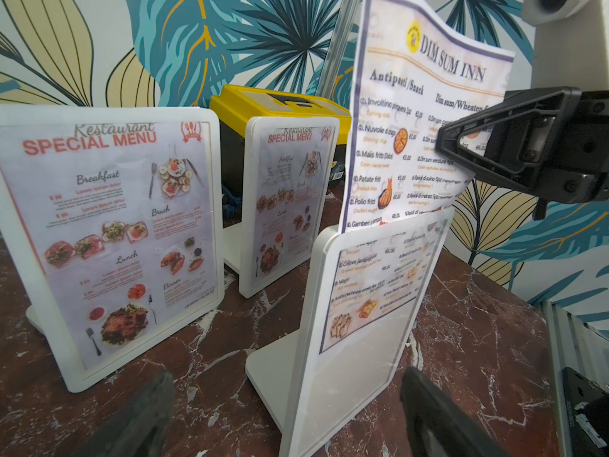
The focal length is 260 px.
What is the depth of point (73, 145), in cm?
17.4
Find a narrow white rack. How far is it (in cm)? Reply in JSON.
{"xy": [350, 361], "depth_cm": 22.5}
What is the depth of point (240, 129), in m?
0.449
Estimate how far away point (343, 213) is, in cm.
14.6
